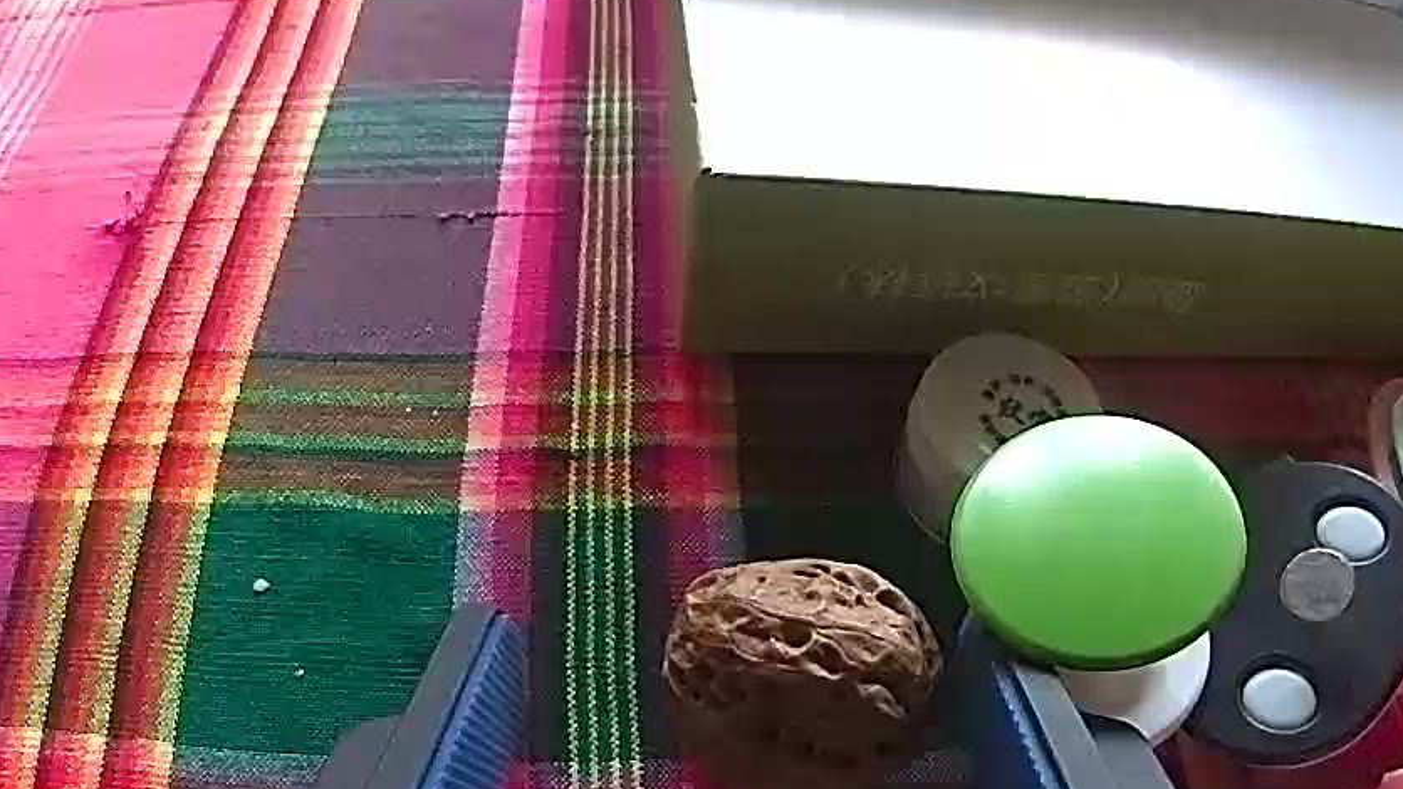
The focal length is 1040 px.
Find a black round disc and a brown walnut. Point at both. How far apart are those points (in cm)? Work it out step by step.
Black round disc: at (1309, 611), depth ≈ 11.8 cm
Brown walnut: at (801, 679), depth ≈ 10.1 cm
Offset in the image plane ≈ 6.8 cm
Depth offset = 11.8 - 10.1 = 1.7 cm
Distance = √(offset in the image plane² + depth offset²) = √(6.8² + 1.7²) = 7.0 cm
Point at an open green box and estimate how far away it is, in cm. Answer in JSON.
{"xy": [1158, 250], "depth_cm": 14.4}
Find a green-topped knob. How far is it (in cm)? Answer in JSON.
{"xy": [1100, 539], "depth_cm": 10.6}
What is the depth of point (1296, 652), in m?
0.118
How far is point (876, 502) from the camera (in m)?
0.145
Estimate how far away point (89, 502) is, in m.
0.129
